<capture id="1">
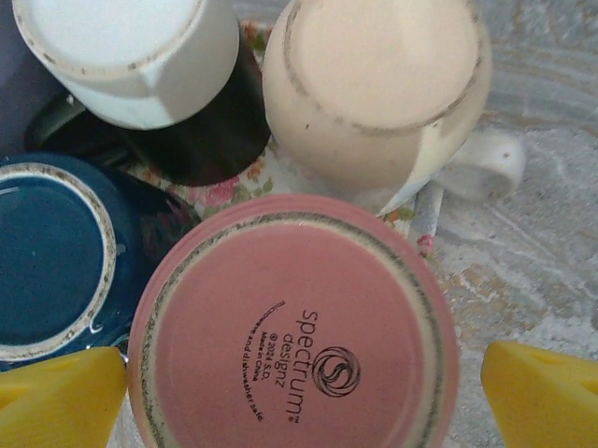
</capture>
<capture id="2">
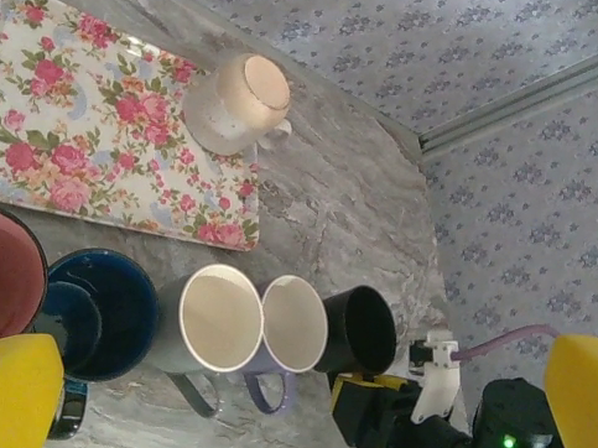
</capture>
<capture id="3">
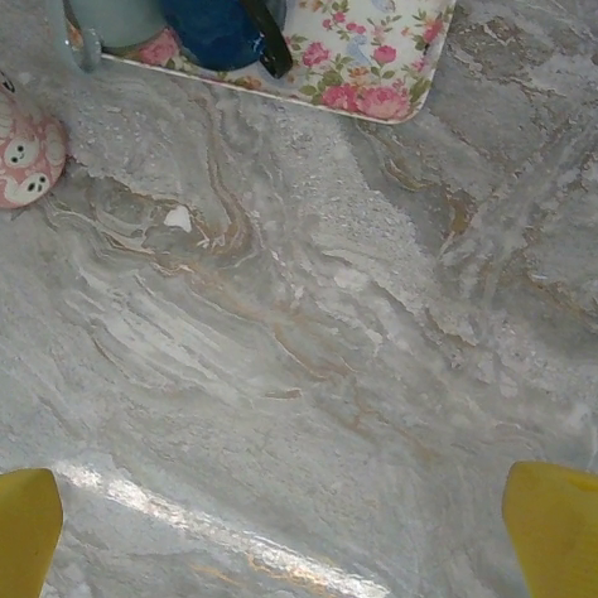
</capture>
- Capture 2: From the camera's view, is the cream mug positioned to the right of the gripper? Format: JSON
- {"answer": false}
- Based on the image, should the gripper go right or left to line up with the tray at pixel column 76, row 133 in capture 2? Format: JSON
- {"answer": "left"}
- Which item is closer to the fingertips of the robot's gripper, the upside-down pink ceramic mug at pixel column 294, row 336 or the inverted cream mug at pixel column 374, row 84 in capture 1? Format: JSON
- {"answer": "upside-down pink ceramic mug"}
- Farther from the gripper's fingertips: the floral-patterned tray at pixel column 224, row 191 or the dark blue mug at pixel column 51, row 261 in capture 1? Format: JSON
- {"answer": "floral-patterned tray"}
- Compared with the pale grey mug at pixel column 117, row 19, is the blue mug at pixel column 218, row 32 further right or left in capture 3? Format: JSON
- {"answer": "right"}
